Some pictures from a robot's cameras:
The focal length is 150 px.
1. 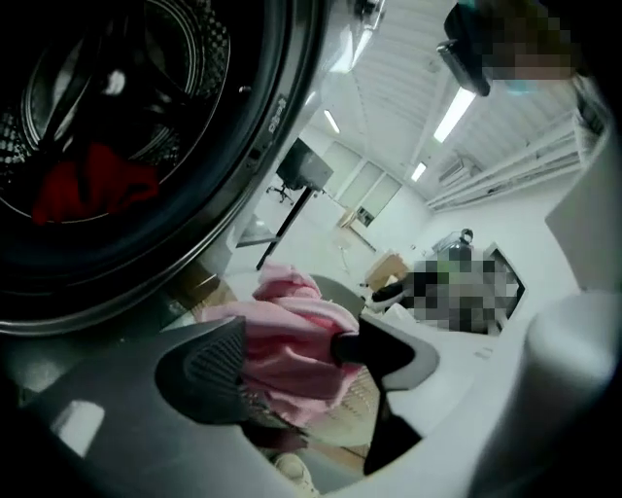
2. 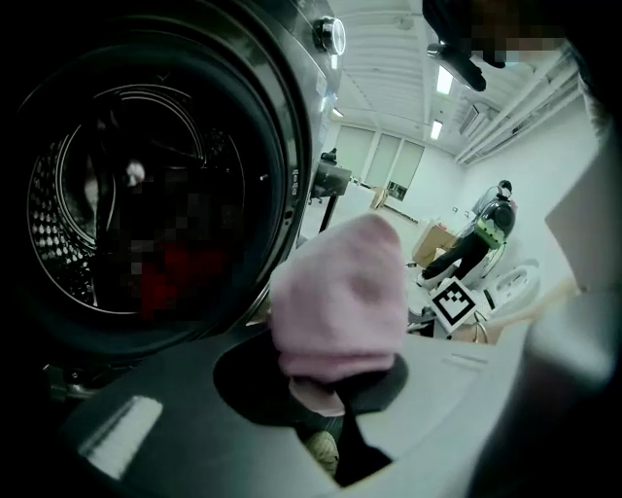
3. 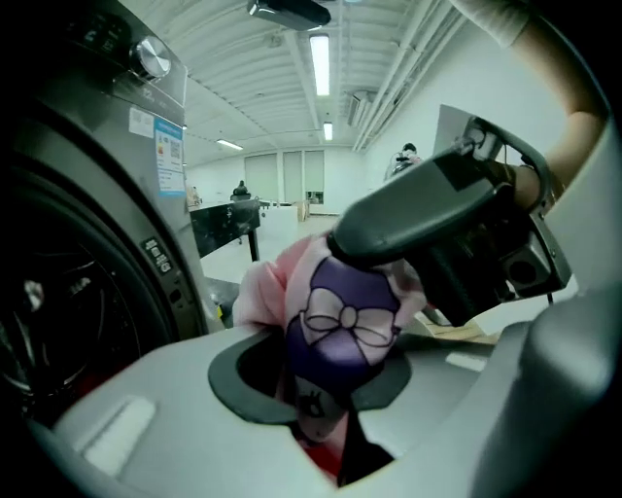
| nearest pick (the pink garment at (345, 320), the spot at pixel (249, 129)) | pink garment at (345, 320) |
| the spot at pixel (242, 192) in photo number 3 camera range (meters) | 2.9 |
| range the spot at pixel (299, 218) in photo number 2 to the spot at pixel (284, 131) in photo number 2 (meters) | 0.2 |
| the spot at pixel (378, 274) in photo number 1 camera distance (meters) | 2.2 |
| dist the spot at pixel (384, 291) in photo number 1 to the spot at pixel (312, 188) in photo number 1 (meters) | 1.7 |
